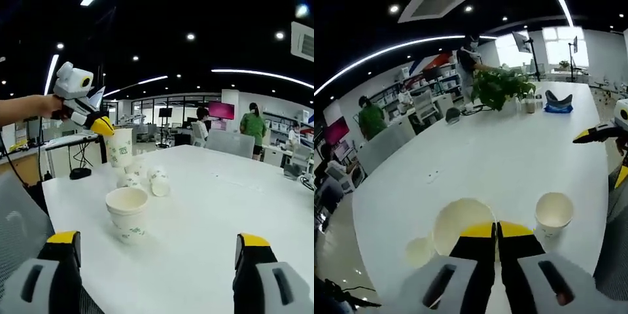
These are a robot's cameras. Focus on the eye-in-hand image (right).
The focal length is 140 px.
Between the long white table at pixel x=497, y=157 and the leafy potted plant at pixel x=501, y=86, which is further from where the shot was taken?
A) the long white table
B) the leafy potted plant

B

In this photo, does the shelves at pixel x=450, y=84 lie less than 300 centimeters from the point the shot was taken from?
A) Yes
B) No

B

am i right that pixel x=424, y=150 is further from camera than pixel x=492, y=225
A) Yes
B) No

A

